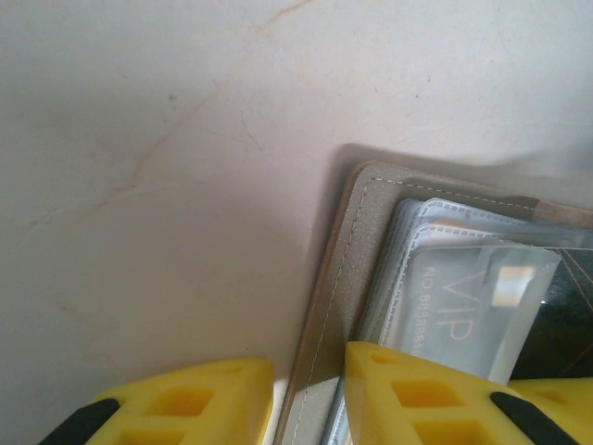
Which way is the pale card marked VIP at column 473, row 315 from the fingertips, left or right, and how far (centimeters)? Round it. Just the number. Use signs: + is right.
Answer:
5
